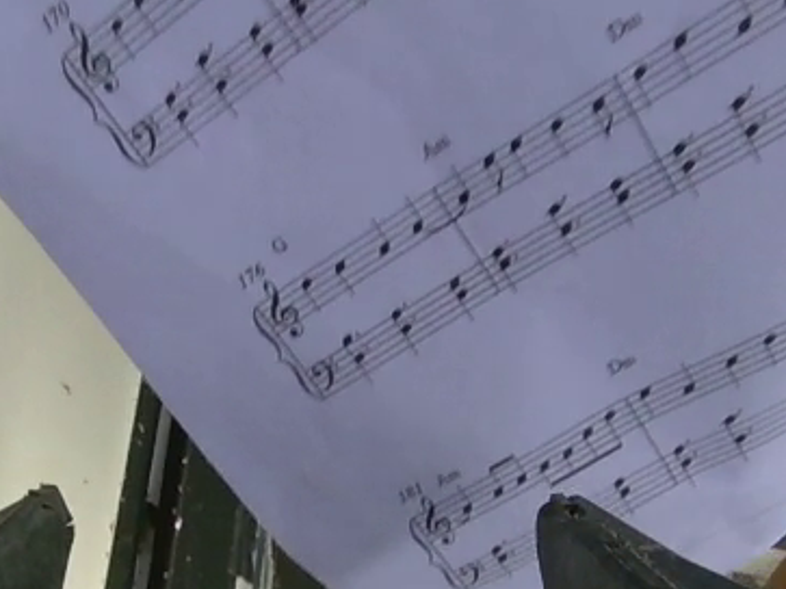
Which way is the page at (477, 198) from the fingertips, left or right, and how far? In centimeters, please. right by 2.9
The page at (477, 198): still ahead of the fingertips after they advance 4.9 cm in the direction they face? (yes/no) No
